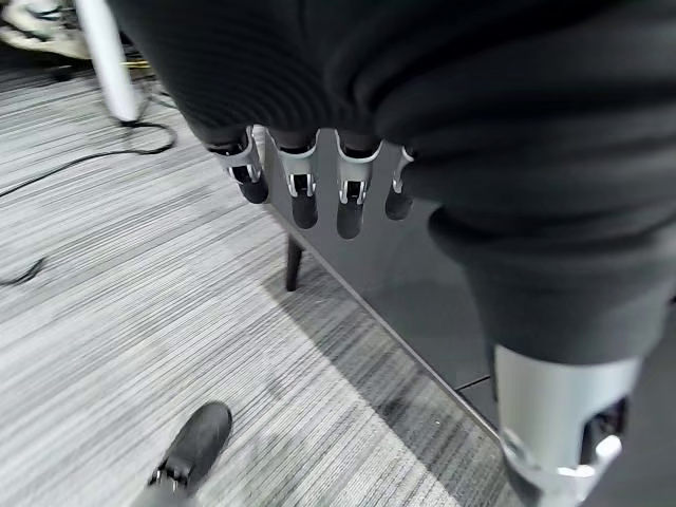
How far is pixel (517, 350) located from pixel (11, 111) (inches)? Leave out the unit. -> 48.8
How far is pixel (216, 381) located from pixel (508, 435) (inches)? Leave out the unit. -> 23.3
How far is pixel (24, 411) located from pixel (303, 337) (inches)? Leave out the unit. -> 17.9
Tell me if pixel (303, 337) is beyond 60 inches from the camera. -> no
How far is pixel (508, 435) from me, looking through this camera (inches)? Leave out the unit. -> 3.7
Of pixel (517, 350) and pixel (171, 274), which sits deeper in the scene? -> pixel (171, 274)
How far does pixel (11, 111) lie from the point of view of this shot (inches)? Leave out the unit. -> 32.5
